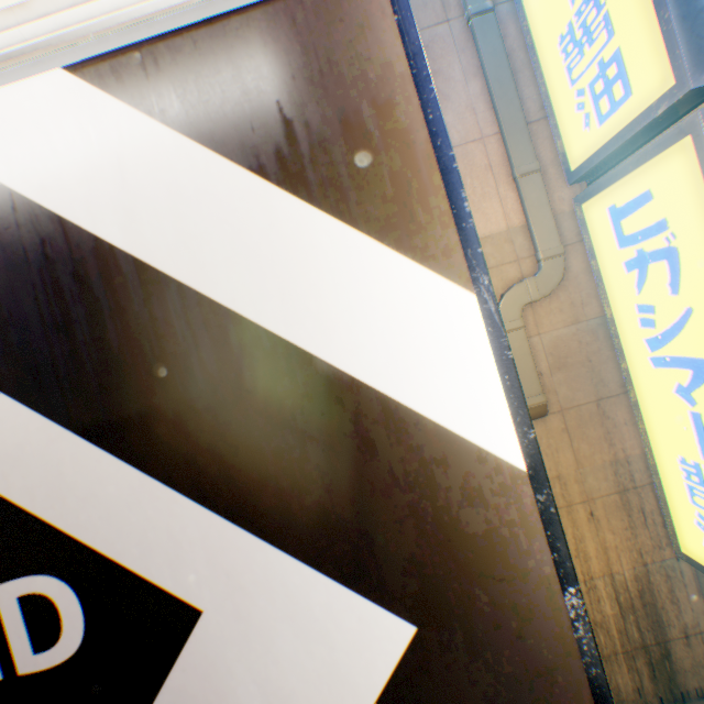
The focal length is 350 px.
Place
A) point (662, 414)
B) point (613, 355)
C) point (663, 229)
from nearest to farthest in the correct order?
point (663, 229), point (662, 414), point (613, 355)

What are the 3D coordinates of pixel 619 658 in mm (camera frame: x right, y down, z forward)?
(3507, 4012, 4609)

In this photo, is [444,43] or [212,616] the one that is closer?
[212,616]

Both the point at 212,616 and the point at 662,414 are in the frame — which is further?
the point at 662,414

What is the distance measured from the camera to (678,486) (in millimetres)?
3992

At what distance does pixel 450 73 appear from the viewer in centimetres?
458

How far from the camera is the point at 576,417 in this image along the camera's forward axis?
15.0 ft

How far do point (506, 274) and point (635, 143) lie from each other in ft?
5.65

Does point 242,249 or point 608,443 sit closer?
point 242,249

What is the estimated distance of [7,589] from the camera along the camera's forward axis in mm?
976

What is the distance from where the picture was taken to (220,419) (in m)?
0.95

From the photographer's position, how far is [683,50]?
106 inches

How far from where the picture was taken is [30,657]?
38.4 inches

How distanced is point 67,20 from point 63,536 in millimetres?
1419

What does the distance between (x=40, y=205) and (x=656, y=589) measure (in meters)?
6.95

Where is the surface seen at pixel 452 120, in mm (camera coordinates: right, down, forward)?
(1311, -3017, 4586)

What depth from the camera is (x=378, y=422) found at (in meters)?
0.93

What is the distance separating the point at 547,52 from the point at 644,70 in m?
1.48

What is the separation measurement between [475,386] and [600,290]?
4434 millimetres

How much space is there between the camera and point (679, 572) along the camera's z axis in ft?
15.0

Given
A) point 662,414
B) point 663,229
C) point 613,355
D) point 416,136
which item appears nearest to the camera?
point 416,136

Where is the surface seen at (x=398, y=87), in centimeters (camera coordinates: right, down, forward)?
(12, -69, 92)

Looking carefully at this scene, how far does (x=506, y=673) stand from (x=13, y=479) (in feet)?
4.70
